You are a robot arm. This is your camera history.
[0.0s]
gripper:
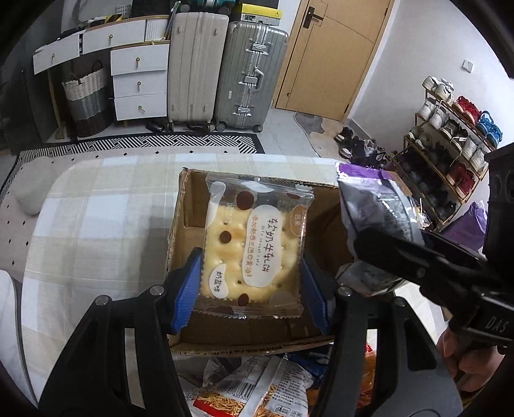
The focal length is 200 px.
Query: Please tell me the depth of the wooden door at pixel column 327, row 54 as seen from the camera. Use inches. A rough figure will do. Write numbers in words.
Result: sixty-nine inches
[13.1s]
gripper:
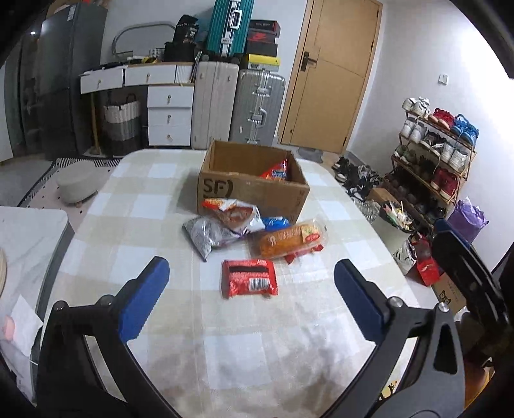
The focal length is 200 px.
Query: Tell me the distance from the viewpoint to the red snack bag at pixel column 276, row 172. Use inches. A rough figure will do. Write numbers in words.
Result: twenty-one inches
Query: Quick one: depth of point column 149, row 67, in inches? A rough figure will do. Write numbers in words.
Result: forty-seven inches
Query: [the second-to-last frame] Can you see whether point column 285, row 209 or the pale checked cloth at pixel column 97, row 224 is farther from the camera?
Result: the pale checked cloth at pixel column 97, row 224
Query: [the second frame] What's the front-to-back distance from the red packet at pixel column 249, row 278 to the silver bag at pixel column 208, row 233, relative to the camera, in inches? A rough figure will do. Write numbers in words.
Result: two inches
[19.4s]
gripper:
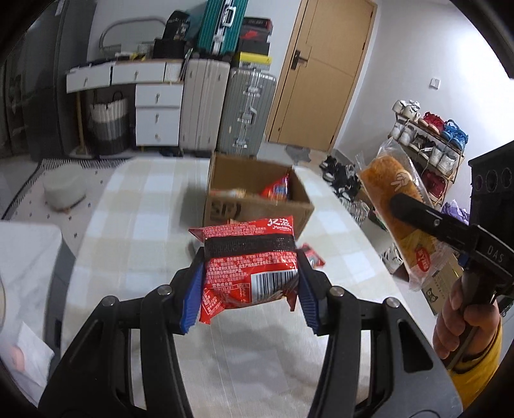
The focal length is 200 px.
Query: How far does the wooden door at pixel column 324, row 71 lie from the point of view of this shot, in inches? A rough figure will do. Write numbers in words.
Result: eighty-five inches
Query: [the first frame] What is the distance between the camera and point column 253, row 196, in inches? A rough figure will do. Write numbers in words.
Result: five inches
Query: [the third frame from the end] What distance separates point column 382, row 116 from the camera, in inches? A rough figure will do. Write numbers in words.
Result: seventy-eight inches
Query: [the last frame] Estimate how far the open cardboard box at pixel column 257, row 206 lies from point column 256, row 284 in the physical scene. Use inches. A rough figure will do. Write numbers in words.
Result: twelve inches
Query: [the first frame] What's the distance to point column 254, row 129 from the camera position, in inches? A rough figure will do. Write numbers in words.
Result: sixty-six inches
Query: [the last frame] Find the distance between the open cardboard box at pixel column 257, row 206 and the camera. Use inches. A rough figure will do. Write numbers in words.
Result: sixteen inches
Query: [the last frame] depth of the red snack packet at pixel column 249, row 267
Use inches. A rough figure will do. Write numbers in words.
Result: four inches
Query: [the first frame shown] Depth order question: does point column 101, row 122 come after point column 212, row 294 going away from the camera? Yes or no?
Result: yes
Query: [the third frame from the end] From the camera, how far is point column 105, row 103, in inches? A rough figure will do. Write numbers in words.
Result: forty-four inches
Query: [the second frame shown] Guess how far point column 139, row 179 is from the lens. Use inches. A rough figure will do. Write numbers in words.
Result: twenty-one inches
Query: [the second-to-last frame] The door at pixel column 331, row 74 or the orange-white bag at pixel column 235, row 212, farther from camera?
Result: the door
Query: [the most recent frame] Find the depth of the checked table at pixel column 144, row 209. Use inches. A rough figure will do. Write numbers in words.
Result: seventeen inches
